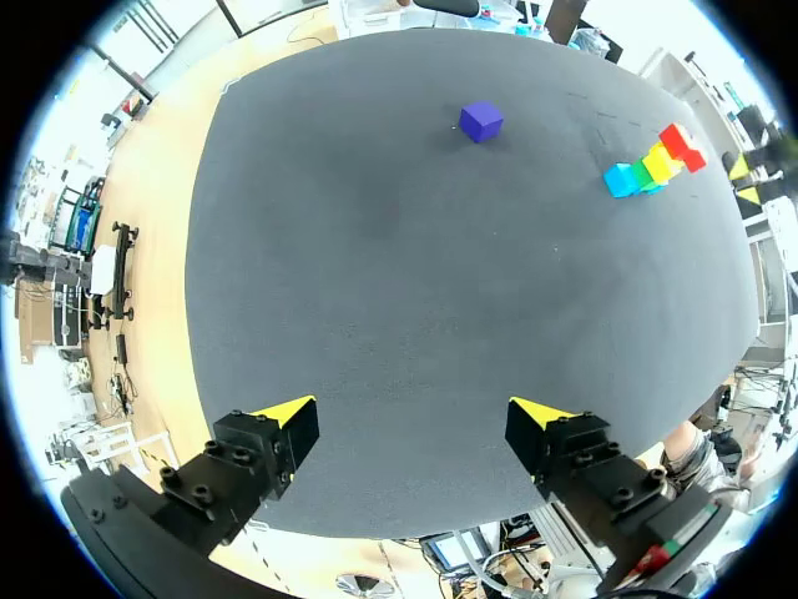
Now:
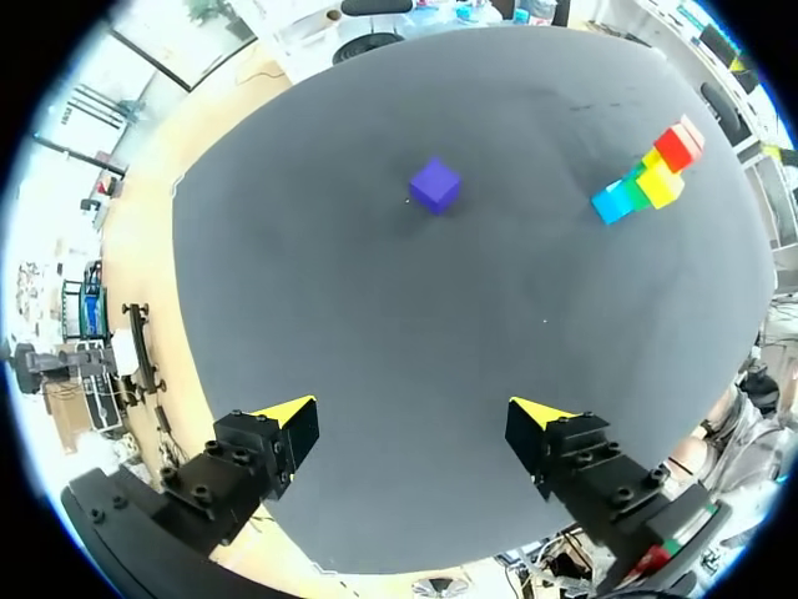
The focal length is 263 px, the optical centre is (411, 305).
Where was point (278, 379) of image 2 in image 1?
[277, 251]
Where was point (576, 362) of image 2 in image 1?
[580, 298]
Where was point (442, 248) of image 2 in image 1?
[475, 166]
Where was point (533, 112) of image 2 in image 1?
[566, 105]
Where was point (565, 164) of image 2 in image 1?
[585, 145]
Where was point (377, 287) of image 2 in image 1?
[410, 180]
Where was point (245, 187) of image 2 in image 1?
[304, 90]
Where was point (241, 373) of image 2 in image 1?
[237, 244]
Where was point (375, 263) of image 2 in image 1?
[414, 162]
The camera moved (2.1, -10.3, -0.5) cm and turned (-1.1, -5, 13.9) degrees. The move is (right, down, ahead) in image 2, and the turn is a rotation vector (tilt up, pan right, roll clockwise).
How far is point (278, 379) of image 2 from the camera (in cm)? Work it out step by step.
Match in image 1: (277, 251)
Lens distortion: too large to triangulate
Estimated depth ~ 23.8 cm
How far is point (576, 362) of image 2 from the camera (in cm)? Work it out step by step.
Match in image 1: (580, 298)
Lens distortion: too large to triangulate
Estimated depth ~ 20.0 cm
